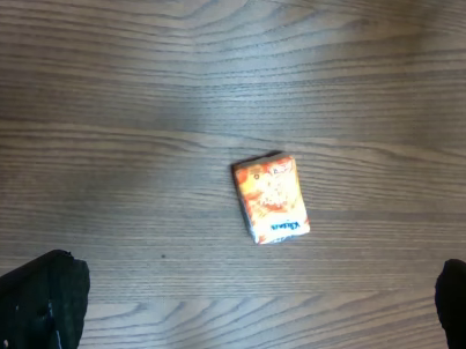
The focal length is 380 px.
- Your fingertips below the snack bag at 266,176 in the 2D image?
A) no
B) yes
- B
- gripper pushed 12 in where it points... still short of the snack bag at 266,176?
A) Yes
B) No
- B
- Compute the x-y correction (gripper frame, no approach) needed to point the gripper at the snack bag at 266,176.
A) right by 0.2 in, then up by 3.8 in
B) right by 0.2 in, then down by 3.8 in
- B
